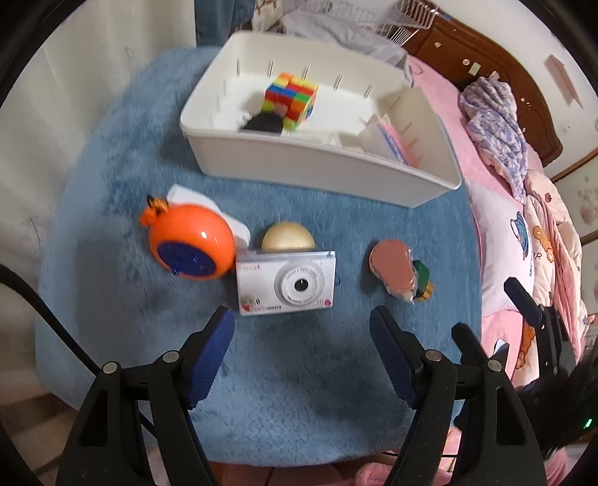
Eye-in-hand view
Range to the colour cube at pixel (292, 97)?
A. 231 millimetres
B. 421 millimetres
A
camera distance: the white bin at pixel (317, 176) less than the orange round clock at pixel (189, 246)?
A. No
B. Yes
A
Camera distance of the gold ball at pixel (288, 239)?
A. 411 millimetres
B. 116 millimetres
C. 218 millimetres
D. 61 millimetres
C
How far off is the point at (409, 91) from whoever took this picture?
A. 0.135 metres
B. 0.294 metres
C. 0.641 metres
B
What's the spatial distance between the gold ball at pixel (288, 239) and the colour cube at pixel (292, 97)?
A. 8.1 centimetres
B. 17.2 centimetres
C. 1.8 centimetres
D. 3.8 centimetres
B
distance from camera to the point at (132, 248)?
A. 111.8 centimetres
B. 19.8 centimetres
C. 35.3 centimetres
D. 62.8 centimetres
B
